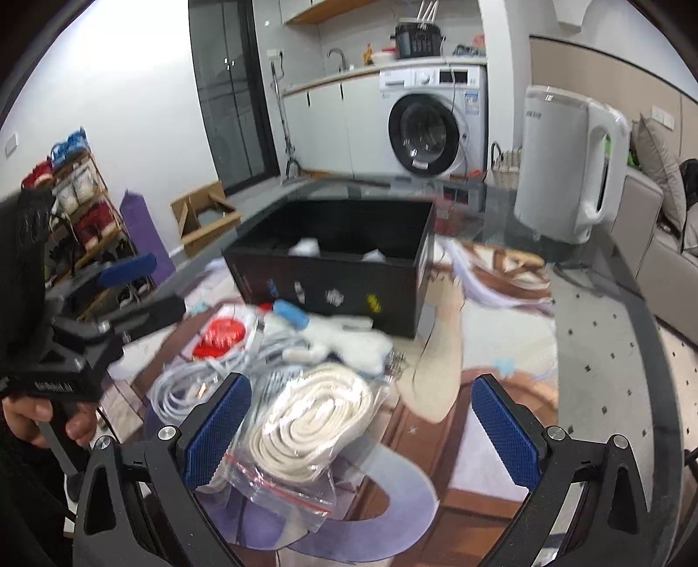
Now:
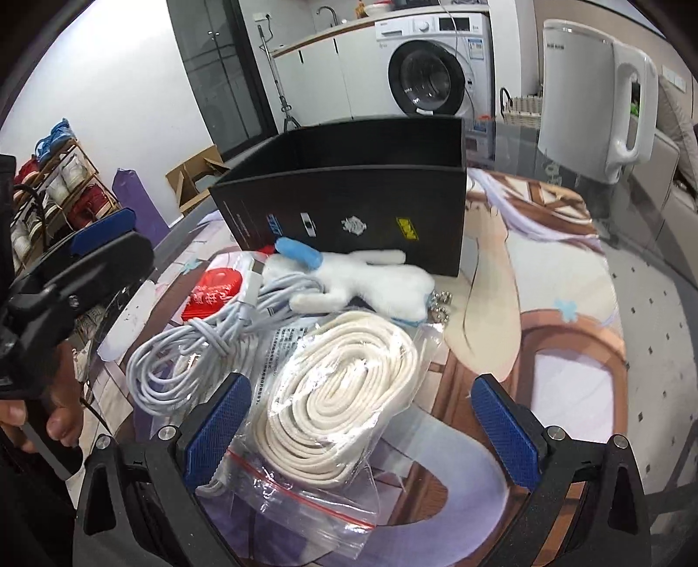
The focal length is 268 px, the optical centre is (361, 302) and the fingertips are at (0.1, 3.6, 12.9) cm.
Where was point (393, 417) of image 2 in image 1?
[351, 440]
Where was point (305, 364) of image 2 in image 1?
[290, 400]
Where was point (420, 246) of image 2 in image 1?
[385, 315]
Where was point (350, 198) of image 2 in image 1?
[333, 276]
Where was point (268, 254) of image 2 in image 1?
[266, 309]
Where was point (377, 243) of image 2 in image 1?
[351, 311]
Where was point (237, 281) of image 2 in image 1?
[241, 331]
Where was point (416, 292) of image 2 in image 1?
[376, 353]
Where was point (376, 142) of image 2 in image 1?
[362, 220]
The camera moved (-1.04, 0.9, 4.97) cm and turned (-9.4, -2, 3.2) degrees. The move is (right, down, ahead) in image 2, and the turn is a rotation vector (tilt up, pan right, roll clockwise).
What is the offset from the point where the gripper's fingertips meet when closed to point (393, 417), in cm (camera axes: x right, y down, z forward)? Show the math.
In image 1: (351, 440)
Lens distortion: too large to triangulate
Depth: about 11.7 cm
Right of the camera: about 1.5 cm
Down from the camera: about 5.4 cm
From the fingertips = (right, down, depth) - fingertips = (1.5, 5.4, 11.7) - (0.1, 3.6, 12.9) = (1.4, 1.8, -1.2) cm
Is that point where the fingertips would close? maybe
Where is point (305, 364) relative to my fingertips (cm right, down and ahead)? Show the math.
In image 1: (290, 400)
Lens distortion: too large to triangulate
Depth: about 10.9 cm
Right of the camera = (x - centre x) * depth / focal length = (305 - 361) * 10.9 / 268 = -2.3 cm
Down from the camera = (y - centre y) * depth / focal length = (364 - 302) * 10.9 / 268 = 2.5 cm
From the fingertips = (right, down, depth) - fingertips = (-2.3, 2.5, 10.9) - (0.1, 3.6, 12.9) = (-2.4, -1.1, -2.0) cm
Is that point where the fingertips would close? maybe
